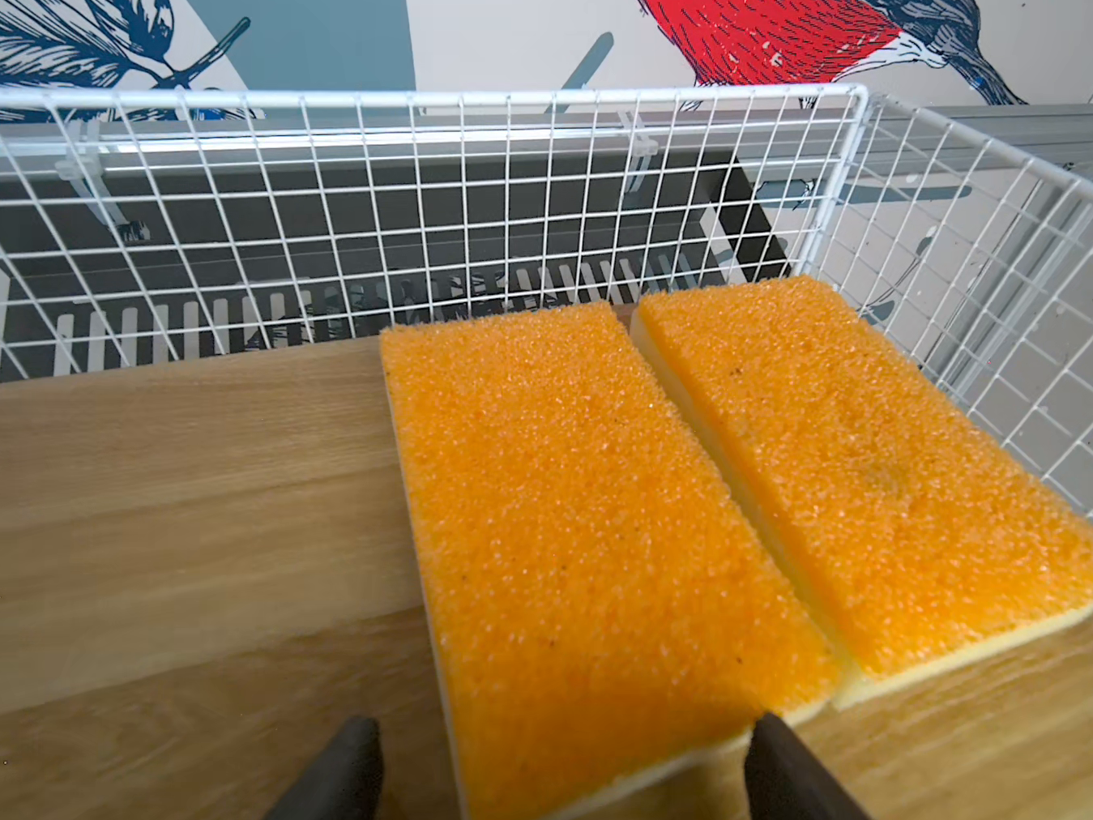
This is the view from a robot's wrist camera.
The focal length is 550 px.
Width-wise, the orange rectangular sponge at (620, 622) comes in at 68 mm.
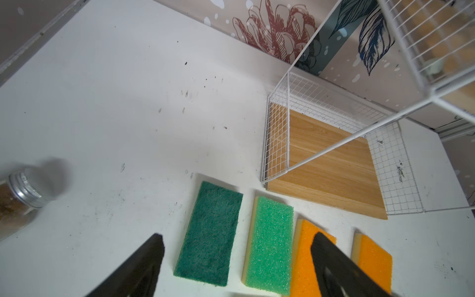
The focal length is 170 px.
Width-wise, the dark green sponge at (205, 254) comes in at 67 mm.
